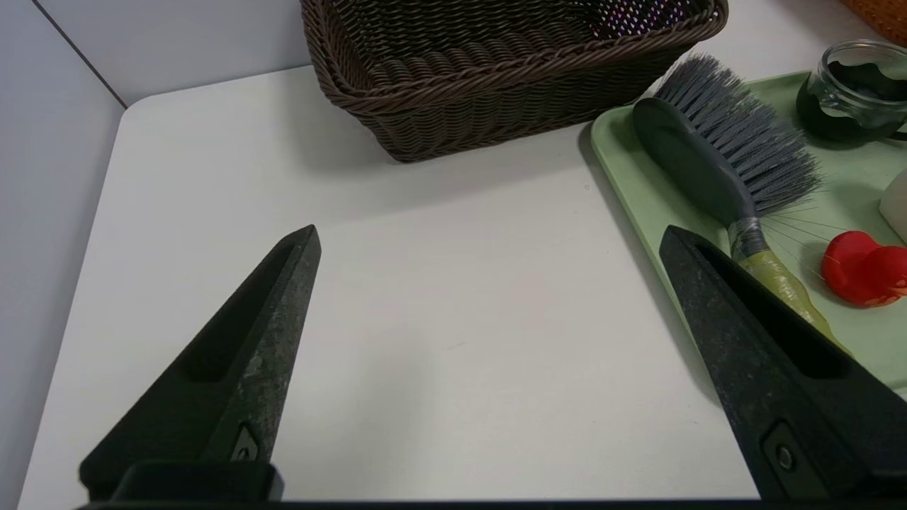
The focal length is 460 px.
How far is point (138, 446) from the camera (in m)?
0.062
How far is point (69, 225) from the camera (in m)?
0.373
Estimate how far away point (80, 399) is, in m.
0.307
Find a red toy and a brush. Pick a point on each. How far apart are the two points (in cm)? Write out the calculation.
Red toy: at (860, 265), depth ≈ 28.9 cm
Brush: at (716, 156), depth ≈ 31.5 cm
Offset across the image ≈ 10.8 cm
Depth offset = 31.5 - 28.9 = 2.6 cm
Straight-line distance = sqrt(offset across the image^2 + depth offset^2) = sqrt(10.8^2 + 2.6^2) = 11.1 cm
